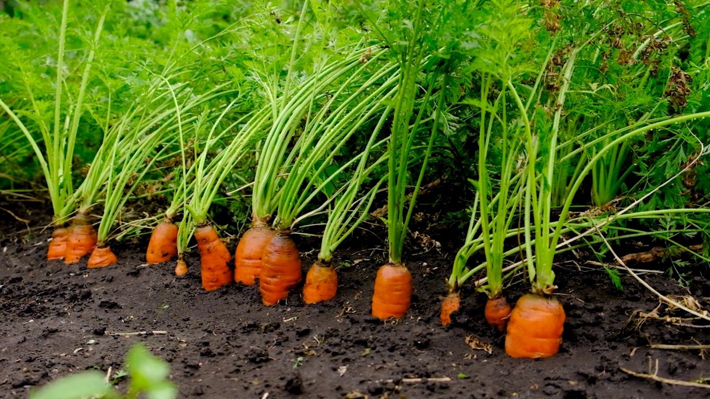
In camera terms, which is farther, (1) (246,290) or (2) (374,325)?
(1) (246,290)

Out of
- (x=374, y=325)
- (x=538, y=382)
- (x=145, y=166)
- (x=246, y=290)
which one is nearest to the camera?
(x=538, y=382)

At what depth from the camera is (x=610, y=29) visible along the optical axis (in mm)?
1701

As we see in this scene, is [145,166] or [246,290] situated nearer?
[246,290]

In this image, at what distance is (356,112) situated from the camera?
200 cm

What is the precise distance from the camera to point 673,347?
5.03 ft

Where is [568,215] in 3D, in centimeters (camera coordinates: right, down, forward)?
(79, 6, 221)

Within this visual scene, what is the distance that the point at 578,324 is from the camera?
1.69 m

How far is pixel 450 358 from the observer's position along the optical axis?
160 cm

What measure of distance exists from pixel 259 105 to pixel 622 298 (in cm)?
153

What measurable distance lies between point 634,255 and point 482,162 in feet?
2.51

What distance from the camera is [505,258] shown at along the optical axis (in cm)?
212

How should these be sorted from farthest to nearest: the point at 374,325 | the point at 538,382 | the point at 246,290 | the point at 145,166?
the point at 145,166 → the point at 246,290 → the point at 374,325 → the point at 538,382

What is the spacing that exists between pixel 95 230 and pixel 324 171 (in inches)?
49.6

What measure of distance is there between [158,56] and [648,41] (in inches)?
78.4

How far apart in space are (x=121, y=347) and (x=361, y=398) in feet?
2.68

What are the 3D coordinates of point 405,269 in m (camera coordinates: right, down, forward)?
(0.16, 0.22, 1.86)

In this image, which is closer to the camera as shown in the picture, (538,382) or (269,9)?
(538,382)

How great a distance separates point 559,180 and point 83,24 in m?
2.54

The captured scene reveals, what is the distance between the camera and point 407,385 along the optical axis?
4.85 feet

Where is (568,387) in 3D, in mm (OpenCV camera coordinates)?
(515, 454, 1434)

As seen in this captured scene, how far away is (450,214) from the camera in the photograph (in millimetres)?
2258

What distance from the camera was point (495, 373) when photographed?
153 centimetres
